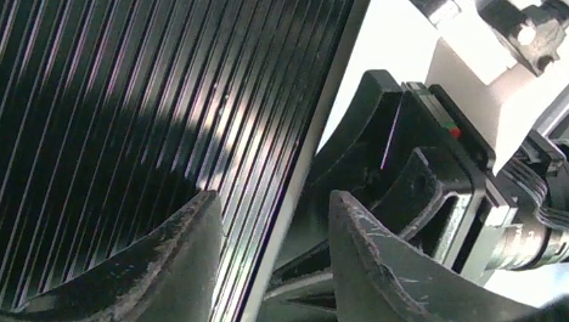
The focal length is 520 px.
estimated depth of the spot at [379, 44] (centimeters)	29.0
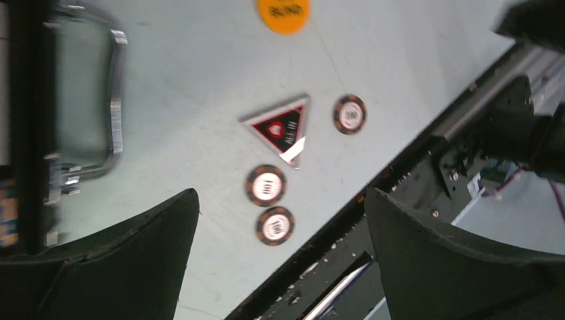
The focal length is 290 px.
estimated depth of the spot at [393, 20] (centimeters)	29.5
